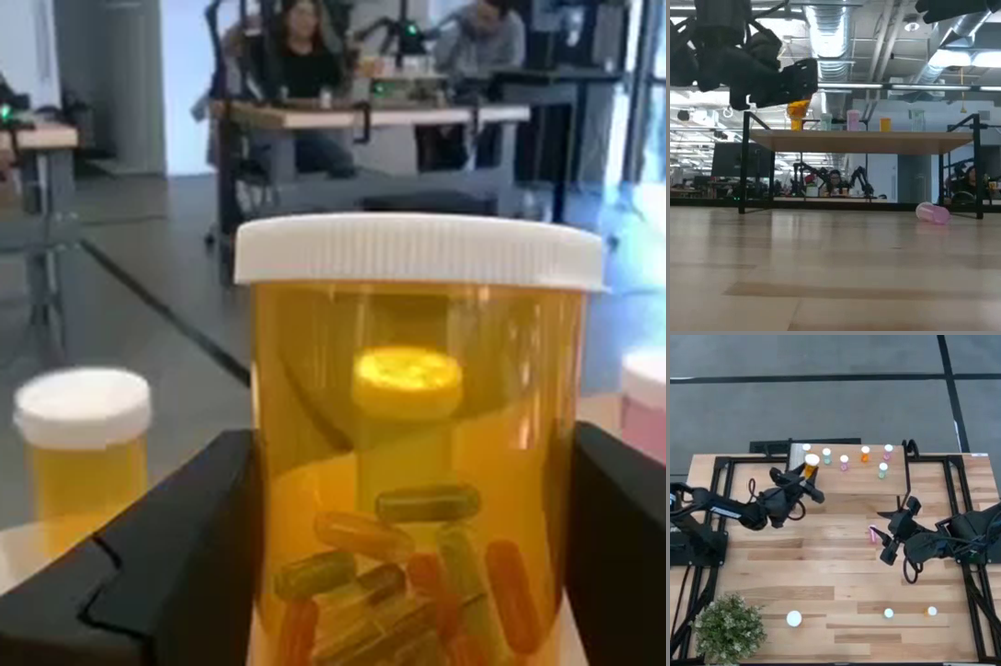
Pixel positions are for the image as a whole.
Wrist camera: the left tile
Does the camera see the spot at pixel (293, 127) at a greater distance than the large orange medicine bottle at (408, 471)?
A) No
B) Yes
B
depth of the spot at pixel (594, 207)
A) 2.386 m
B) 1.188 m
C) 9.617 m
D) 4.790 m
D
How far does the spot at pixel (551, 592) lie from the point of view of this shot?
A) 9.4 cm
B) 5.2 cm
A
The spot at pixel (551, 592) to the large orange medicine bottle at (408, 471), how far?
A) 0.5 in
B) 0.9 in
B
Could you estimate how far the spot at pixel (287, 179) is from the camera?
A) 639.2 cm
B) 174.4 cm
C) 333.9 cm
C
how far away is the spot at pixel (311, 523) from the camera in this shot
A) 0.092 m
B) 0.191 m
A
